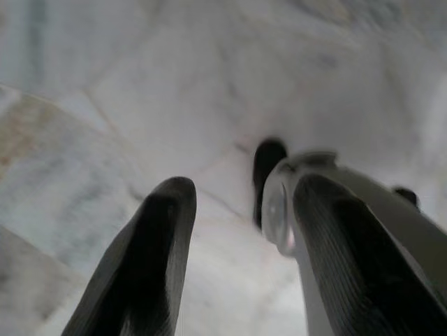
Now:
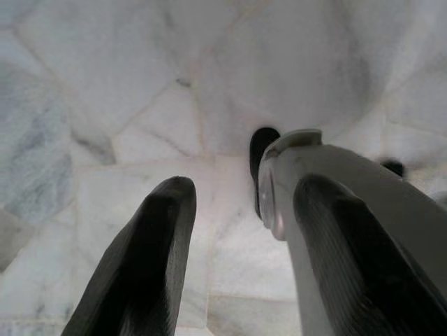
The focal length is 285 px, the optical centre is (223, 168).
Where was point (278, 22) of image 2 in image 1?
[336, 96]
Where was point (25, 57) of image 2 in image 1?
[92, 115]
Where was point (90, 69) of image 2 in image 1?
[152, 129]
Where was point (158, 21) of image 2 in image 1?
[221, 89]
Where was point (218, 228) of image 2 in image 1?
[265, 290]
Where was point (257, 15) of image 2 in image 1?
[316, 89]
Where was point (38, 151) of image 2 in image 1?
[94, 203]
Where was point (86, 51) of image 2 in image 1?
[150, 112]
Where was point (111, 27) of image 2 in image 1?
[176, 92]
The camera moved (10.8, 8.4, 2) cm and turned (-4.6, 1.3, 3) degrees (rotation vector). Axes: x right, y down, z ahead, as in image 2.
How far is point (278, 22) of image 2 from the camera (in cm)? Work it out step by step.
In image 1: (336, 96)
Lens distortion: small
Corrected for the turn = (336, 96) rotated by (4.6, -1.3, -3) degrees = (327, 66)
Shift in x = 327 - 278 = 49 px
Pixels from centre = 327 - 223 = 104 px
Depth = (focal length * move right - pixels from centre * move ahead) / shift = (285 * 10.8 - 104 * 2) / 49 = (3078 - 208) / 49 = 2870 / 49 = 58.6 cm
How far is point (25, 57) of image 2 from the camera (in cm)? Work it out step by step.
In image 1: (92, 115)
Lens distortion: small
Corrected for the turn = (92, 115) rotated by (4.6, -1.3, -3) degrees = (78, 98)
Shift in x = 78 - 25 = 53 px
Pixels from centre = 78 - 223 = -145 px
Depth = (focal length * move right - pixels from centre * move ahead) / shift = (285 * 10.8 - (-145) * 2) / 53 = (3078 - (-290)) / 53 = 3368 / 53 = 63.5 cm
